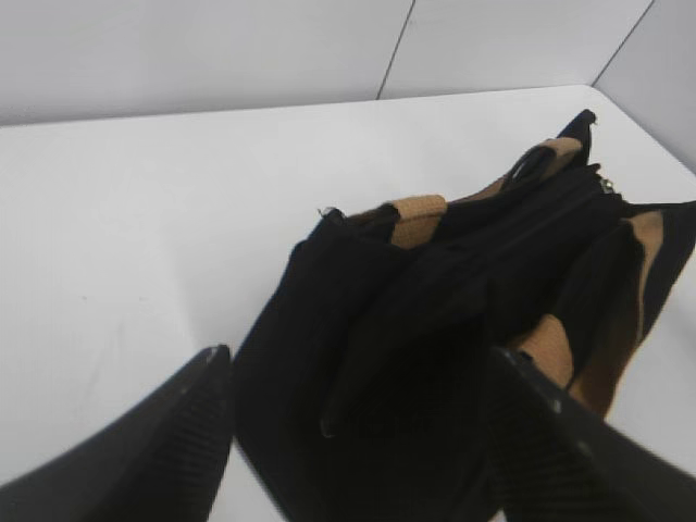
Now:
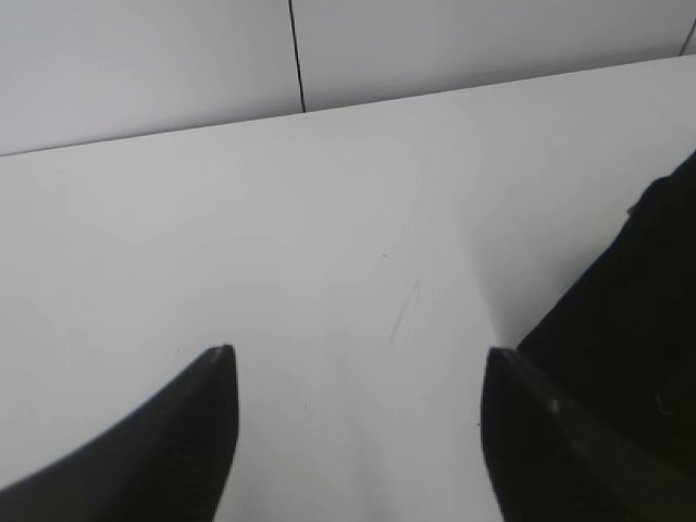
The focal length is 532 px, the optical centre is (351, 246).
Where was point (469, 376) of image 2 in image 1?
hidden
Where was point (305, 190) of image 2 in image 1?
[5, 197]
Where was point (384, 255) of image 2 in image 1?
[100, 271]
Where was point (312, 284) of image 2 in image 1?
[9, 308]
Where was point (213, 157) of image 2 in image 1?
out of view
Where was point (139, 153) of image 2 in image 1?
out of view
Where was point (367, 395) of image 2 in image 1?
[70, 427]
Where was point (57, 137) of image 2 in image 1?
out of view
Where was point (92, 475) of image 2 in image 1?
on the gripper
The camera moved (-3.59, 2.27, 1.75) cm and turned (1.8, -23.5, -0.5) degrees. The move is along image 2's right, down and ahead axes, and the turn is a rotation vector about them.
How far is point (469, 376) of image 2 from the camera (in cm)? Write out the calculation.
In image 1: hidden, so can't triangulate
Estimated depth ≈ 33.4 cm
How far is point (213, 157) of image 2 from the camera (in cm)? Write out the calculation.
In image 1: out of view, so can't triangulate
Estimated depth ≈ 47.3 cm
